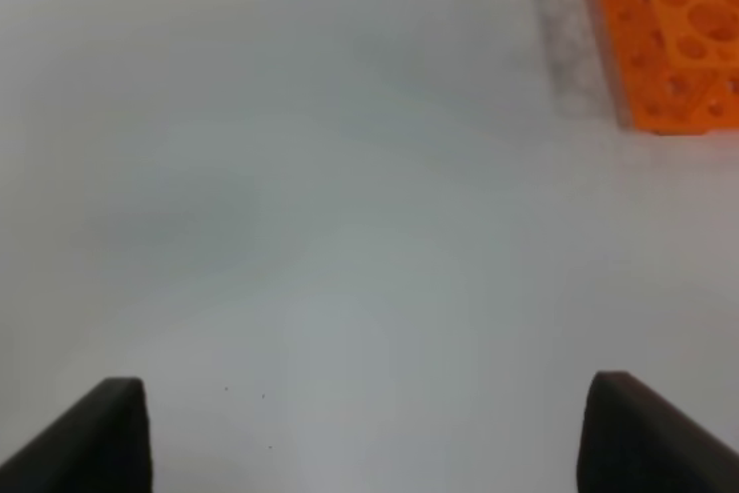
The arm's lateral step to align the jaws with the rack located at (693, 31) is 17.1 centimetres to the right.
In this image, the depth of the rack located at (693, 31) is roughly 40.7 centimetres.
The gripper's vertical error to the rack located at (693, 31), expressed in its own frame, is 1.0 centimetres up.
